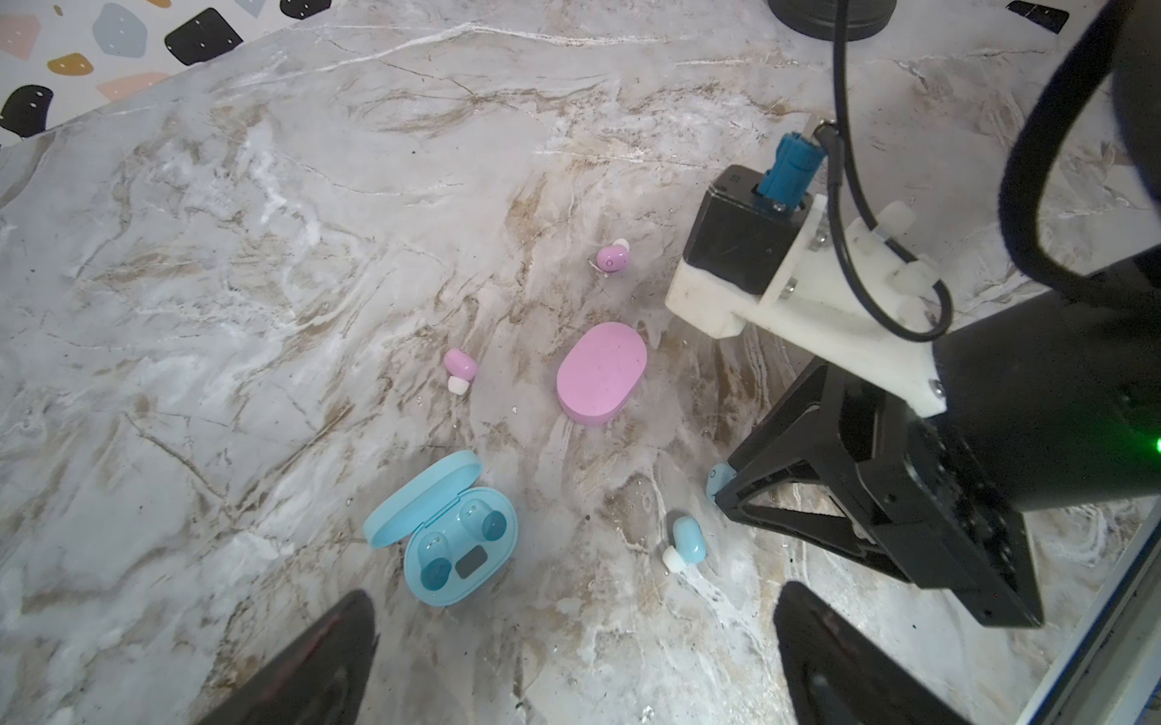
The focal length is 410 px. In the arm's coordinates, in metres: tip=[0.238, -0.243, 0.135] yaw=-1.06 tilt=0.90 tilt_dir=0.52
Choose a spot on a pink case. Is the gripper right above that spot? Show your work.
Pink case: at (602, 366)
Going straight down, the gripper lands at: (571, 599)
Error right in the picture ≈ 0.019 m
Error up in the picture ≈ 0.109 m
Picture right, in the arm's axes = (cos(yaw), sin(yaw)) = (cos(-1.06), sin(-1.06)) = (0.489, -0.872)
Picture up, in the arm's axes = (-sin(yaw), cos(yaw)) = (0.872, 0.489)
Move = error right × picture right + error up × picture up = 0.019 × (0.489, -0.872) + 0.109 × (0.872, 0.489) = (0.104, 0.037) m
New position = tip + move = (0.238, -0.243) + (0.104, 0.037) = (0.342, -0.206) m
Distance to move = √(0.104² + 0.037²) = 0.110 m
Lined up (within 0.02 m)? 0.110 ≥ 0.02, so no
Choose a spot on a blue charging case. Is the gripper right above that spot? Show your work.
Blue charging case: at (457, 519)
Going straight down, the gripper lands at: (571, 599)
Error right in the picture ≈ -0.057 m
Error up in the picture ≈ 0.034 m
Picture right, in the arm's axes = (cos(yaw), sin(yaw)) = (cos(-1.06), sin(-1.06)) = (0.489, -0.872)
Picture up, in the arm's axes = (-sin(yaw), cos(yaw)) = (0.872, 0.489)
Move = error right × picture right + error up × picture up = -0.057 × (0.489, -0.872) + 0.034 × (0.872, 0.489) = (0.002, 0.066) m
New position = tip + move = (0.238, -0.243) + (0.002, 0.066) = (0.240, -0.177) m
Distance to move = √(0.002² + 0.066²) = 0.066 m
Lined up (within 0.02 m)? 0.066 ≥ 0.02, so no
